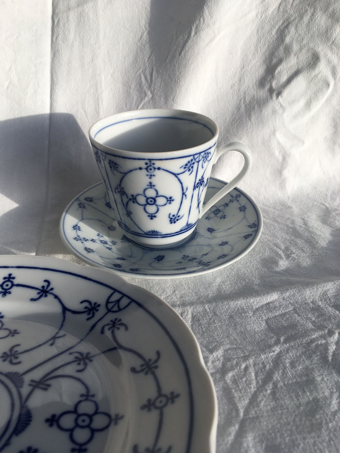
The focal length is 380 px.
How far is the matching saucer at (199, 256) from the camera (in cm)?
28.0
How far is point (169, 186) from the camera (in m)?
0.223
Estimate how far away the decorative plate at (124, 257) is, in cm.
28.0
